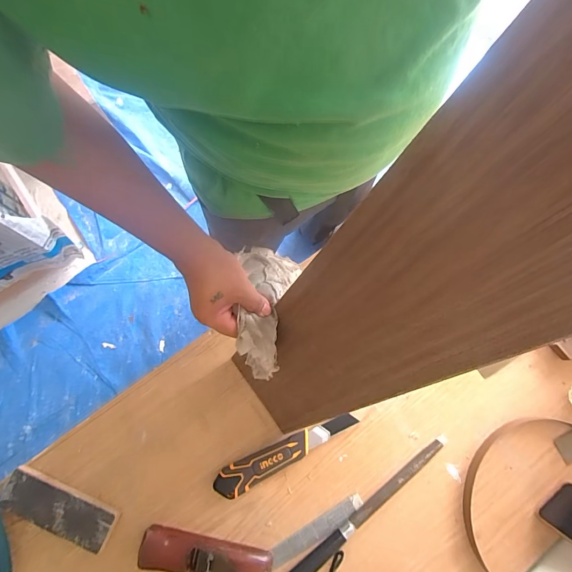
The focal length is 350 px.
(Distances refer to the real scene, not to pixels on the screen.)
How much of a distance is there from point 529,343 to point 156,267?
1.224m

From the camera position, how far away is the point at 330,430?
1.906 ft

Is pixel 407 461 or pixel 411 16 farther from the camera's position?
pixel 407 461

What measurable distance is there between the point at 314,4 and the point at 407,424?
1.924ft

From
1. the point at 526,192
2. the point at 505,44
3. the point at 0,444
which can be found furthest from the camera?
the point at 0,444

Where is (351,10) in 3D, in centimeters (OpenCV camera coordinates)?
(3.9, -16.5, 20.9)

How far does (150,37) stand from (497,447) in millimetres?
703

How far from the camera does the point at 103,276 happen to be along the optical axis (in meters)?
1.259

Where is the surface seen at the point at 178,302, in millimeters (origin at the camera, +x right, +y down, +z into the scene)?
(-382, 58, 1245)

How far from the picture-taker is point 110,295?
125.7 cm

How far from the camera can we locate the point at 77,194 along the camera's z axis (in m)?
0.355

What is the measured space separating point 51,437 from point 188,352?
91.1 centimetres

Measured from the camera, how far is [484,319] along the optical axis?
0.798ft

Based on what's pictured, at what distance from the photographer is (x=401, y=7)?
0.729 feet

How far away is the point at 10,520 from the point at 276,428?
0.424 meters

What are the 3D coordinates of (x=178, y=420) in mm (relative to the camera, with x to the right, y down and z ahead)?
(-179, 224, 586)

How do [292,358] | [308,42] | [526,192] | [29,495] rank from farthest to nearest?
[29,495]
[292,358]
[308,42]
[526,192]

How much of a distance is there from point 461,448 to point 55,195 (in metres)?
1.505

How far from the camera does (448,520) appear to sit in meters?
0.562

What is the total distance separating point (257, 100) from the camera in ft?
0.790

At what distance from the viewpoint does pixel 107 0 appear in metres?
0.168

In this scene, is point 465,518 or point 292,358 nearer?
point 292,358

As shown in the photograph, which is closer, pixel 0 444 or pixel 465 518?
pixel 465 518
